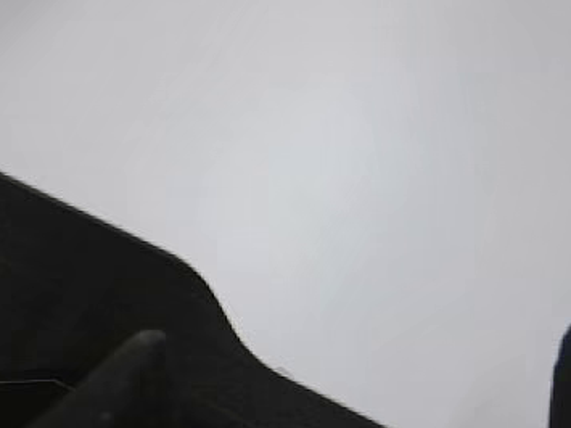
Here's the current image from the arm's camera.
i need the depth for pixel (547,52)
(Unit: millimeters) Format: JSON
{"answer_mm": 339}
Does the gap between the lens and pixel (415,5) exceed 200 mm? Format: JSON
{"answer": true}
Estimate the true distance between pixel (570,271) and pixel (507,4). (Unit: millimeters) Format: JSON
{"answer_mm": 126}
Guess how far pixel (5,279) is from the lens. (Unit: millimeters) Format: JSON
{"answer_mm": 1050}
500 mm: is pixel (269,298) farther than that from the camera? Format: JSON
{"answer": false}
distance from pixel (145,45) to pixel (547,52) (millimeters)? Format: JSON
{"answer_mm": 178}
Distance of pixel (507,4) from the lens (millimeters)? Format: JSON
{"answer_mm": 349}
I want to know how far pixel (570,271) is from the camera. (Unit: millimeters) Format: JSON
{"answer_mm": 307}
